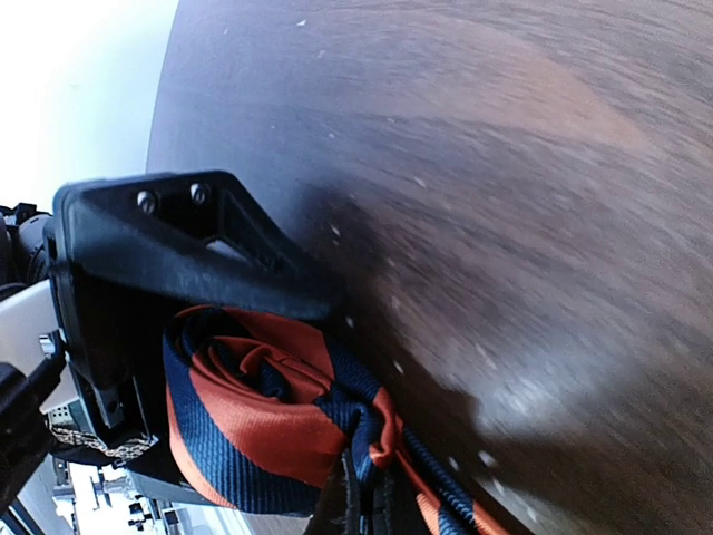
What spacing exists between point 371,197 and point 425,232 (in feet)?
0.07

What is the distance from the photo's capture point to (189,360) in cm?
9.0

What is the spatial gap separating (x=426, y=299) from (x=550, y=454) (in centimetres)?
4.4

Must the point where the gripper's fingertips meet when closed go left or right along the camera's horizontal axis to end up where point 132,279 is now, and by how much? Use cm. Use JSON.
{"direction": "left", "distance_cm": 6.1}

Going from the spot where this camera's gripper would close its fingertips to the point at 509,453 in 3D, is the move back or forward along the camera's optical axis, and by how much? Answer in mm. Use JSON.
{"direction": "back", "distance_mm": 25}

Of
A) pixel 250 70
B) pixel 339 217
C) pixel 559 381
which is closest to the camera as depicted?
pixel 559 381

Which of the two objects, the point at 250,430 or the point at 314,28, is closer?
the point at 250,430

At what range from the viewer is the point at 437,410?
0.08 m

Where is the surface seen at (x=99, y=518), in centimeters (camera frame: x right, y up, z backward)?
(-228.5, -220.6, -221.2)

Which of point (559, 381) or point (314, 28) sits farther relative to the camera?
point (314, 28)

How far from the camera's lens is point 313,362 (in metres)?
0.10

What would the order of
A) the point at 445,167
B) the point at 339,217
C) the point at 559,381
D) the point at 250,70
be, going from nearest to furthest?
the point at 559,381, the point at 445,167, the point at 339,217, the point at 250,70

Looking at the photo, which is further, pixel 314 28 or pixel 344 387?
pixel 314 28

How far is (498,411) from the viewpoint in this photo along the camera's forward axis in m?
0.07

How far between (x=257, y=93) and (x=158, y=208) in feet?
0.29

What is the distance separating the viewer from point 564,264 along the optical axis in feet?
0.20

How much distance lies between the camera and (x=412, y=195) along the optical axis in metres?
0.09

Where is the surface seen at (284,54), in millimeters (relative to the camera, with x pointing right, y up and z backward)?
(-33, 89, -141)

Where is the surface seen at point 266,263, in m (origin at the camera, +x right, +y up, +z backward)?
(-0.027, 0.000, -0.106)

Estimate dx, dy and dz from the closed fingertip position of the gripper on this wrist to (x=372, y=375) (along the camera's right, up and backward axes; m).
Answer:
(0.001, 0.025, -0.007)

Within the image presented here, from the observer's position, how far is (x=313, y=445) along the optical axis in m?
0.08

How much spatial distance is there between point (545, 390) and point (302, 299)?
55 mm

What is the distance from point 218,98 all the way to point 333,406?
0.21m

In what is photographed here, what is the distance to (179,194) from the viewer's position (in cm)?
10.7

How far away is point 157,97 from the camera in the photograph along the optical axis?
18.68 inches

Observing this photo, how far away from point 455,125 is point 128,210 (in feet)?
0.27

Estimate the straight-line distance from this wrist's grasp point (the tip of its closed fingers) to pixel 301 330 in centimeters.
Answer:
4.3
